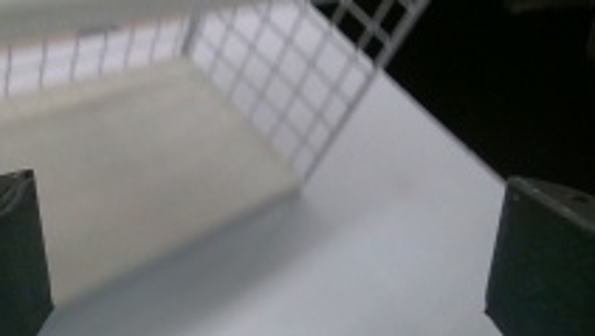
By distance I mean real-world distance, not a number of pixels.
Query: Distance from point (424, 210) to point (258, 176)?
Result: Around 16.4 centimetres.
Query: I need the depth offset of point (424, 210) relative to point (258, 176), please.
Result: It's 8.6 centimetres deeper.
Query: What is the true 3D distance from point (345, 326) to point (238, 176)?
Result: Roughly 12.9 centimetres in a straight line.
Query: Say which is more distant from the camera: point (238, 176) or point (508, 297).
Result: Point (238, 176).
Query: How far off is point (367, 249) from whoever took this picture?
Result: Estimated at 47.1 centimetres.
